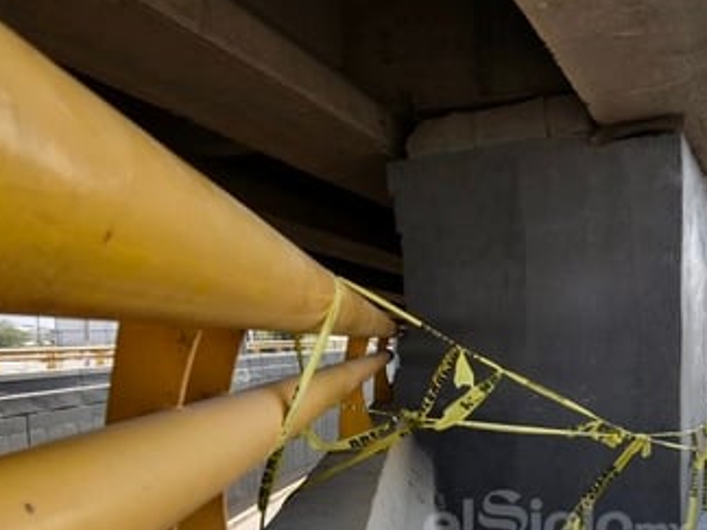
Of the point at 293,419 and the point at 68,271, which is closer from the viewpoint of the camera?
the point at 68,271

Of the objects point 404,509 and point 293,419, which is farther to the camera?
point 404,509

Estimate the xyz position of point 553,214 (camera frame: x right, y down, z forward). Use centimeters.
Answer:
(125, -28, 476)

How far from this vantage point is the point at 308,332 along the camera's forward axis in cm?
191

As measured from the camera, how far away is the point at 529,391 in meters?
4.65

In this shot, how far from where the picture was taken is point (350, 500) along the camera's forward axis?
286 centimetres

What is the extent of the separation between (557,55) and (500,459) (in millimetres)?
2418

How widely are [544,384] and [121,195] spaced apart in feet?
13.9

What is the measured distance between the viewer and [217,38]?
3535mm

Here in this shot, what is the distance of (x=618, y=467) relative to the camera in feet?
14.0

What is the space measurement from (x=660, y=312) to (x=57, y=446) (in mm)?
4143

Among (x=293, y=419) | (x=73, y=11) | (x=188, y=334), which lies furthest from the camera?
(x=73, y=11)

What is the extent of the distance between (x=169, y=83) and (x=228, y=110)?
42cm

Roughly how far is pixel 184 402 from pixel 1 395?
7943 millimetres

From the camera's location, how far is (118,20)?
337 cm

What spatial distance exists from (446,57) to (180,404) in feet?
12.7

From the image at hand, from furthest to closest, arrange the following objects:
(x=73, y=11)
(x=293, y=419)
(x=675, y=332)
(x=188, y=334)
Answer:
(x=675, y=332), (x=73, y=11), (x=293, y=419), (x=188, y=334)

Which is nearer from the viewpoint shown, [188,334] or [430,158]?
[188,334]

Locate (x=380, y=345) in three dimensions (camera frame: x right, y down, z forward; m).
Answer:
(0.20, 0.56, 5.01)

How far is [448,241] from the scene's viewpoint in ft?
16.5

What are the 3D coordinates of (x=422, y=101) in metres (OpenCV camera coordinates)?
(0.45, -0.98, 4.99)

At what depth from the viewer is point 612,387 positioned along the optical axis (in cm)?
452

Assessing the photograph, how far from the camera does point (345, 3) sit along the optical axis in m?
4.82
